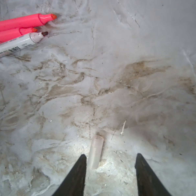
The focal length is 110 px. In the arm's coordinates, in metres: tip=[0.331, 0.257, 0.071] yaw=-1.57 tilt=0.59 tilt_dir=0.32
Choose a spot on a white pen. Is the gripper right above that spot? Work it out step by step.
White pen: at (10, 47)
Going straight down, the gripper lands at: (120, 142)
Error right in the picture ≈ -0.169 m
Error up in the picture ≈ 0.128 m
Picture right, in the arm's axes = (cos(yaw), sin(yaw)) = (cos(-1.57), sin(-1.57)) = (0.001, -1.000)
Picture up, in the arm's axes = (-sin(yaw), cos(yaw)) = (1.000, 0.001)
Move = error right × picture right + error up × picture up = -0.169 × (0.001, -1.000) + 0.128 × (1.000, 0.001) = (0.128, 0.169) m
Goal = tip + move = (0.331, 0.257) + (0.128, 0.169) = (0.459, 0.426) m
Distance to move = √(0.128² + 0.169²) = 0.212 m
Lined up (within 0.02 m)? 0.212 ≥ 0.02, so no
